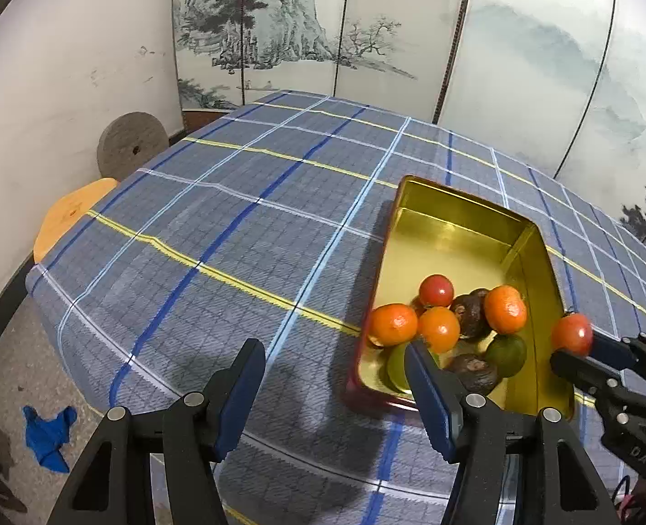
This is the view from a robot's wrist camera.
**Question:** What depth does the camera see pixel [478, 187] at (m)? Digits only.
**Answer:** 0.39

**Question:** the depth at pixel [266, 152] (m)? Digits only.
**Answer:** 0.39

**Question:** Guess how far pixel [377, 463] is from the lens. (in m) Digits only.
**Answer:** 0.15

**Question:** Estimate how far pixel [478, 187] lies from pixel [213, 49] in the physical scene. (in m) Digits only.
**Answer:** 1.45

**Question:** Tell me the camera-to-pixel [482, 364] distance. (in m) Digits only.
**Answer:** 0.17

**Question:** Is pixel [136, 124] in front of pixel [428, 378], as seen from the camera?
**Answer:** No

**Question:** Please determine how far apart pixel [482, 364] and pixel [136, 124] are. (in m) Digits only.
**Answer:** 1.70

